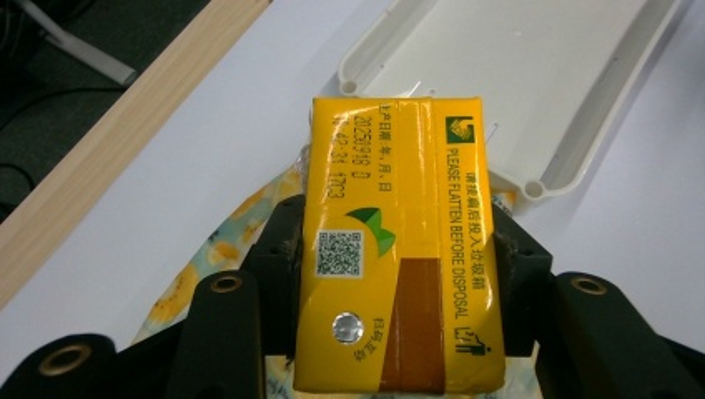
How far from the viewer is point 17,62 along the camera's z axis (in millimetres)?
1322

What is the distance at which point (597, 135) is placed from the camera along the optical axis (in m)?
0.261

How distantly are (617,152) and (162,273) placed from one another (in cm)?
39.0

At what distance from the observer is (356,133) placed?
86mm

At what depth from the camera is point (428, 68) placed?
339mm

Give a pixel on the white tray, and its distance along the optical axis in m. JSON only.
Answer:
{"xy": [534, 92], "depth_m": 0.320}

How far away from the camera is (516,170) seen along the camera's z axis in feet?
0.976

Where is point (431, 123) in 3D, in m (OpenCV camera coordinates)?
(0.019, -0.018, 0.086)

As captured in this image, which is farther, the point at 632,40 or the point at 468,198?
the point at 632,40

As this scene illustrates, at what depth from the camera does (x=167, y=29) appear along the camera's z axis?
1367mm

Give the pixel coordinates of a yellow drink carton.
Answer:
[399, 241]

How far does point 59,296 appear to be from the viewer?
11.84 inches

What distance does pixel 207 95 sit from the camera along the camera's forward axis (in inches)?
14.02

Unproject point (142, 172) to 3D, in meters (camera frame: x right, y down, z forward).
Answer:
(-0.196, -0.026, 0.334)

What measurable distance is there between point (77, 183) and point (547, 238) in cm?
44.0

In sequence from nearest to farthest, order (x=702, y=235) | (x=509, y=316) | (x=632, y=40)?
(x=509, y=316), (x=702, y=235), (x=632, y=40)

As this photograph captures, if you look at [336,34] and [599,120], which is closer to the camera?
[599,120]

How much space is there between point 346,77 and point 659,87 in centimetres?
27.0

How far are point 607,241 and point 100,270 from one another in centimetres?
41.1
